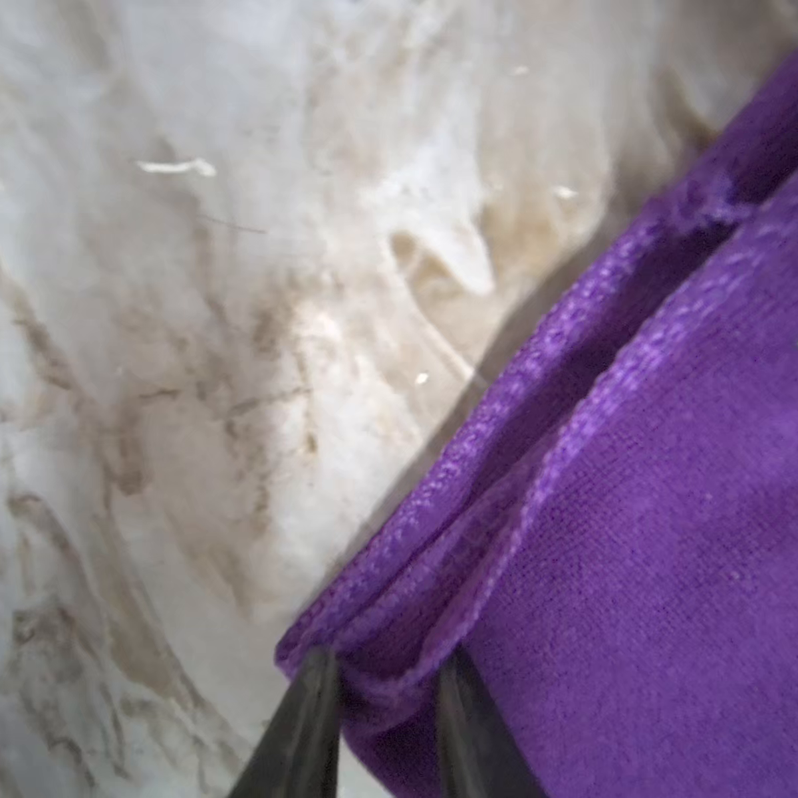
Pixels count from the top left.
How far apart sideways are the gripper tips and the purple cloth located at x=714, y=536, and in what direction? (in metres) 0.055 metres to the right.
